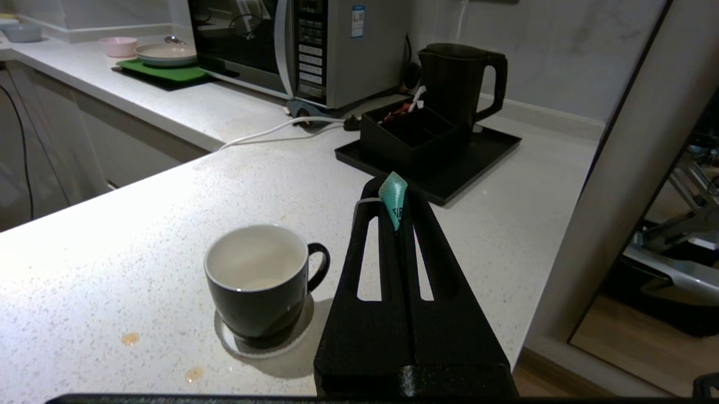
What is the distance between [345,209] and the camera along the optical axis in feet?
1.868

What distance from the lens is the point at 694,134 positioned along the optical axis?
0.780m

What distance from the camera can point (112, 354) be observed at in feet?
1.130

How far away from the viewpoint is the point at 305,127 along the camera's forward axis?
82.2 centimetres

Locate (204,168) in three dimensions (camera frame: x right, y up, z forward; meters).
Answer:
(-0.277, 0.067, 0.645)

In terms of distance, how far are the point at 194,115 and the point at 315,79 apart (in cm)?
29.5

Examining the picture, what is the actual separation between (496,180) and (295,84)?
0.503m

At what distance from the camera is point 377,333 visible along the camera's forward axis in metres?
0.076

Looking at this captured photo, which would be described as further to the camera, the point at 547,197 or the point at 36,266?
the point at 547,197

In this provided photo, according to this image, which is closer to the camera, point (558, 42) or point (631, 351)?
point (558, 42)

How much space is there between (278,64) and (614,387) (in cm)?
134.2

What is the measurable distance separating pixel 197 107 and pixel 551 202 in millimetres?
806

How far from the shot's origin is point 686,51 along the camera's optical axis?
0.733m

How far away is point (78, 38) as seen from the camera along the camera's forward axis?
1.368 m

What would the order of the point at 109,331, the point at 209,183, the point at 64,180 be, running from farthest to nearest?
the point at 64,180 > the point at 209,183 > the point at 109,331

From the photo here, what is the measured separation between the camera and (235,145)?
732mm

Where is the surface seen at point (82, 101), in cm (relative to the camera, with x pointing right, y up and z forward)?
(-87.2, 32.9, 113.8)

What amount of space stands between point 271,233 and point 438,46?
569 mm

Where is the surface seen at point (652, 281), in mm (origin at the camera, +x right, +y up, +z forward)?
(1203, -309, 1508)

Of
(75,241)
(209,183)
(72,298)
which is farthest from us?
(209,183)

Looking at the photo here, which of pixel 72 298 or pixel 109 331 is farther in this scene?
pixel 72 298

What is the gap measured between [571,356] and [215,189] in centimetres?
119.4

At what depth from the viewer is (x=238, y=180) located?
0.616m
